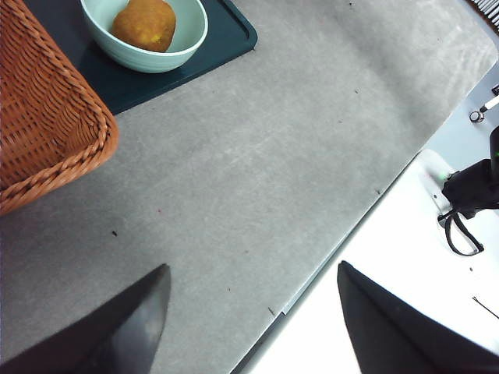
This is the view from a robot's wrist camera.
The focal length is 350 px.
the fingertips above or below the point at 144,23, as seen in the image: below
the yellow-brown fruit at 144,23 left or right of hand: left
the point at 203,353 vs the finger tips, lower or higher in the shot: lower
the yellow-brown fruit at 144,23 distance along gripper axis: 0.275 m
